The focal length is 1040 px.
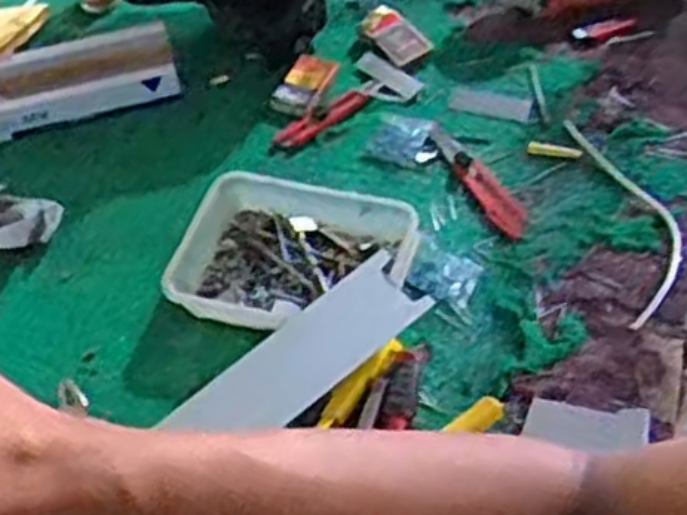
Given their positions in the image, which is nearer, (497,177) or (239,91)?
(497,177)

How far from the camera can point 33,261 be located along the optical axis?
109.4 cm

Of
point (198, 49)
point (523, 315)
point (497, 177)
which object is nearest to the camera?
point (523, 315)

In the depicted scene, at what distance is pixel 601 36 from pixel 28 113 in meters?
0.711

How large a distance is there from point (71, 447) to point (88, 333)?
2.375 ft

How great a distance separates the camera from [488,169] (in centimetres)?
115.4

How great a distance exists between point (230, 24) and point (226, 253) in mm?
311

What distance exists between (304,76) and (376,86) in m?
0.088

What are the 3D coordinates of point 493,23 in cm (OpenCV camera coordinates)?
(19.5, -30.5, 135.3)

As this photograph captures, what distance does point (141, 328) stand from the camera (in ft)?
3.429

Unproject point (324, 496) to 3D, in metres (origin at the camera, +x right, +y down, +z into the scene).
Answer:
(-0.007, 0.087, 0.379)

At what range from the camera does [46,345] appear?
3.406 feet

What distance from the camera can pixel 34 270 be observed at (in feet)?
3.572

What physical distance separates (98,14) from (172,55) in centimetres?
18.6

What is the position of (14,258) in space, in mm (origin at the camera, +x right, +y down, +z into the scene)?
(-343, 2, 1092)

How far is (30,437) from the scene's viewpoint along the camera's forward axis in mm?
332

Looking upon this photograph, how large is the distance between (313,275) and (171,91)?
1.202ft

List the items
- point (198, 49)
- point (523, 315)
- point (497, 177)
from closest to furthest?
point (523, 315)
point (497, 177)
point (198, 49)

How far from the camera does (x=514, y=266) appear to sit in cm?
105.9

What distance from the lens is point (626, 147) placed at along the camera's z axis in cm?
115.5

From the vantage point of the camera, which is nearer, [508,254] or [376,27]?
[508,254]

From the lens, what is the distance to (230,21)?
1238 millimetres

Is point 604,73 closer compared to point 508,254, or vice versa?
point 508,254
